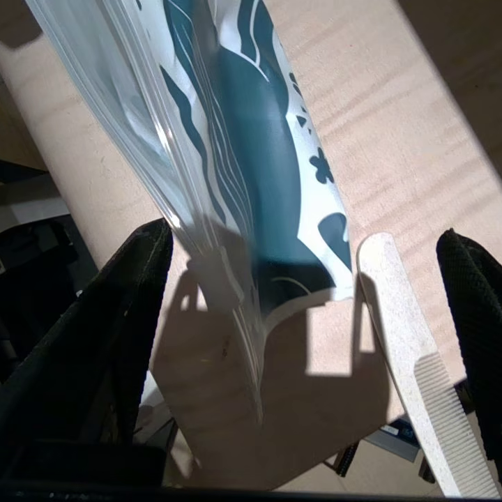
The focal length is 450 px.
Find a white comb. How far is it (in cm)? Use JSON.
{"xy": [422, 382], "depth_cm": 20.9}
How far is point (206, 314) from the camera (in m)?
0.215
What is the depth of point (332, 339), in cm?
21.7
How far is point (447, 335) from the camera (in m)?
0.215
